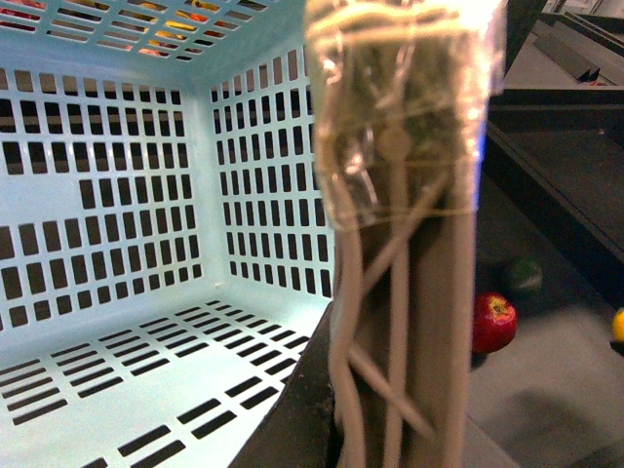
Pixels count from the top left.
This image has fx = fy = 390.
What's the camera's distance to pixel <193, 371>?
Close to 9.5 in.

Is pixel <270, 27> at a shallower depth than pixel <185, 73>?
Yep.

Is pixel <187, 94> out past 20 in from the camera?
Nope.

If you measured from the camera, would pixel <551, 183> or pixel <58, 119> be closer?
I'd say pixel <58, 119>.

If you stretched a string from pixel <64, 303> straight to pixel <193, 371>, how long would it be?
Around 4.9 in, point to point.

Roughly how far is pixel <187, 94> from pixel <551, 183> in the actual scene?
Approximately 30.8 in.

What distance separates pixel <64, 303> from the camera?
Roughly 11.3 in from the viewpoint.

Kindly provide the distance between pixel <185, 73> and pixel <58, 119>.
Somewhere around 4.0 in.

